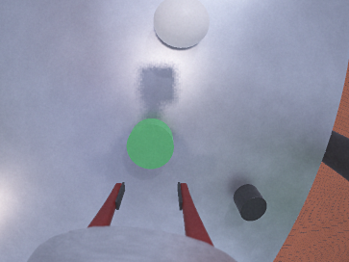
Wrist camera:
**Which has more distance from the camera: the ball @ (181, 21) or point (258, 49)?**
point (258, 49)

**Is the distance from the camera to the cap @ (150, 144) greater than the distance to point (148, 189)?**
no

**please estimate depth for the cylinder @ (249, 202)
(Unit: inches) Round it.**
11 inches

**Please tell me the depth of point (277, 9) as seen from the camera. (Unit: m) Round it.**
0.25 metres

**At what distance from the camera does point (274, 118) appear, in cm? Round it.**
29 centimetres

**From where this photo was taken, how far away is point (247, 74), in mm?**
271 millimetres

